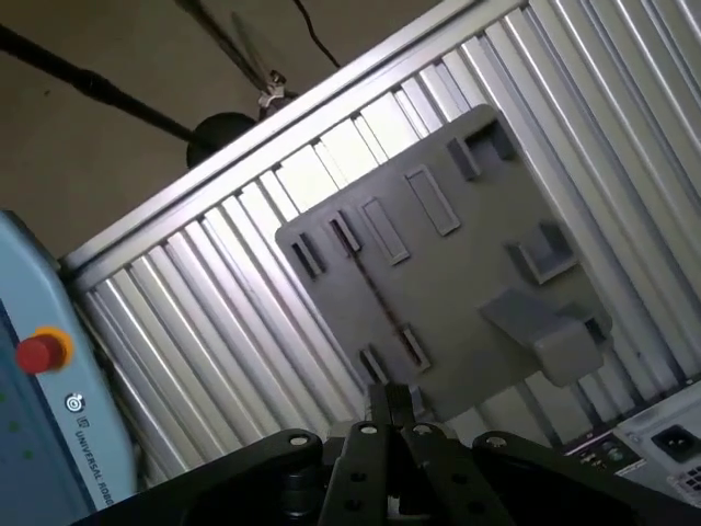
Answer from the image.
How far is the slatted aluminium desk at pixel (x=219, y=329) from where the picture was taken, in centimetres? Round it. about 38 centimetres
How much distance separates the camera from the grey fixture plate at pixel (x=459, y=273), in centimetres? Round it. about 36 centimetres
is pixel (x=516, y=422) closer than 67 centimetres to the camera yes
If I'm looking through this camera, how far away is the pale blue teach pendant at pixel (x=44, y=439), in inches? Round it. about 14 inches
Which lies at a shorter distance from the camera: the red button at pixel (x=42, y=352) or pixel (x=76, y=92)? the red button at pixel (x=42, y=352)
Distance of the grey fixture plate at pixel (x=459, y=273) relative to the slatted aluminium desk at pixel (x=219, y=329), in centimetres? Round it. about 21 centimetres
